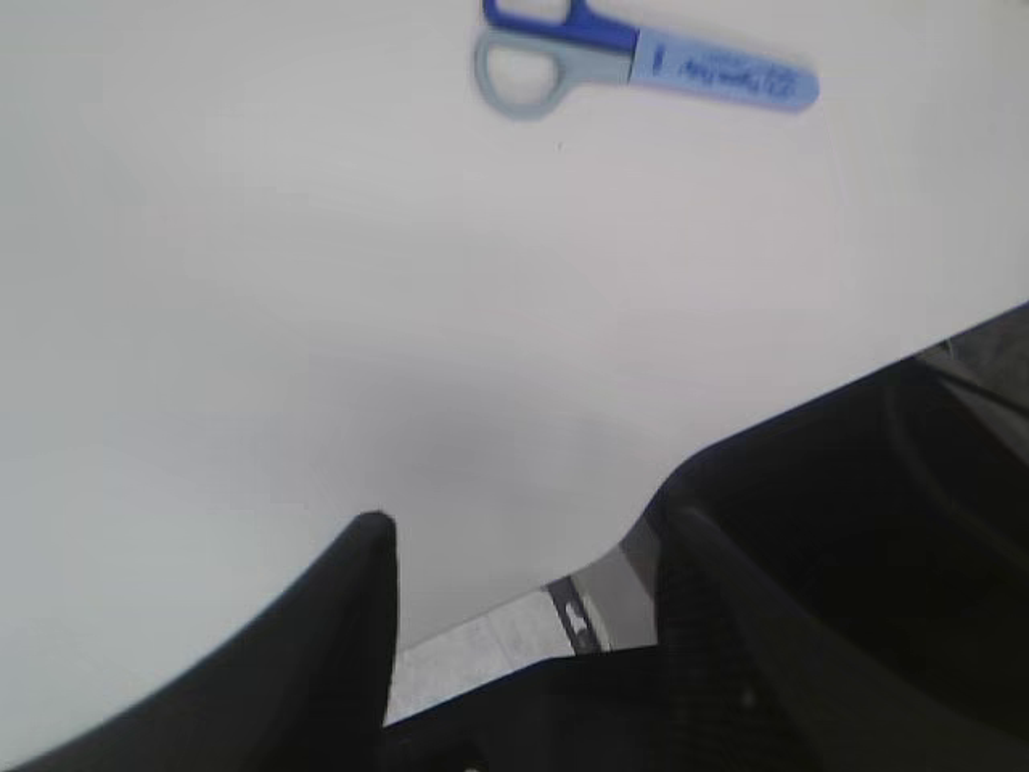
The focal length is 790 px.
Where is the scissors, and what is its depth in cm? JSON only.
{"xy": [590, 47], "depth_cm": 27.5}
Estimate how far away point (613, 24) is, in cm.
27.4
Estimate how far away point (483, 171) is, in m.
0.287
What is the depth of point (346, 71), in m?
0.278
